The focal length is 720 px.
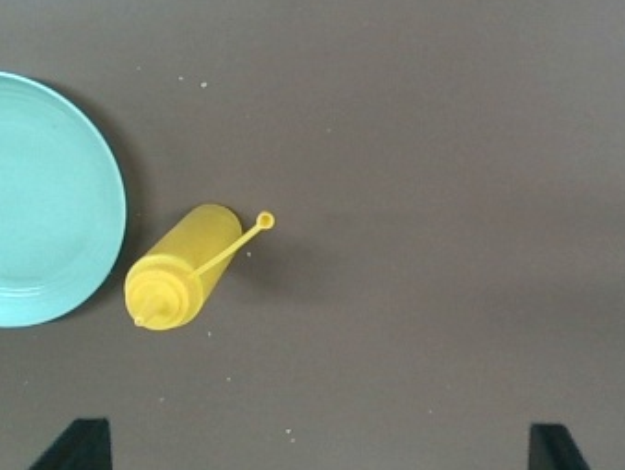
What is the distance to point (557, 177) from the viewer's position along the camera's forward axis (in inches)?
21.36

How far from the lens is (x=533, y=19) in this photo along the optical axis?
51.2cm

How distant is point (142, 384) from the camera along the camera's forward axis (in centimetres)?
61.5

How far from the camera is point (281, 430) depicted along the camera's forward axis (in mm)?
618

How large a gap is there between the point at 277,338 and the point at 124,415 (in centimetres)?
14.8

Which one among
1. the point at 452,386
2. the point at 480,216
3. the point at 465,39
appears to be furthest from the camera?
the point at 452,386

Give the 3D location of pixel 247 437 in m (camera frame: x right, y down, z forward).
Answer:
(-0.053, 0.170, 0.622)

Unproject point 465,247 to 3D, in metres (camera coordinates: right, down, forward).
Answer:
(0.122, 0.010, 0.562)

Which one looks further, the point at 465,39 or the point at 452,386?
the point at 452,386

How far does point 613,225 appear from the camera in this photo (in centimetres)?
55.0

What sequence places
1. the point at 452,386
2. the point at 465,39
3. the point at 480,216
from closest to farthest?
the point at 465,39
the point at 480,216
the point at 452,386

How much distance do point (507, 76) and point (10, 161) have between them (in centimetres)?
38.8

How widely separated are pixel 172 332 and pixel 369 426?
0.182m

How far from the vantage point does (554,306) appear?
22.51 inches

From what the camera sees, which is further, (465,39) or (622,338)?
(622,338)

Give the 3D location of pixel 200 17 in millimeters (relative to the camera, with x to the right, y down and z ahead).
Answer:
(-83, -162, 529)

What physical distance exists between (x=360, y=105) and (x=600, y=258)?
8.98 inches

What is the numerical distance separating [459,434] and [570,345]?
12.0 centimetres

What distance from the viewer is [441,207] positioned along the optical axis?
1.820 ft

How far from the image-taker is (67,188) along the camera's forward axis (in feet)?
1.865

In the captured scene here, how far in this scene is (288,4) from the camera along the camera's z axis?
0.522 m

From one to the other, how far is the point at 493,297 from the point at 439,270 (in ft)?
0.164
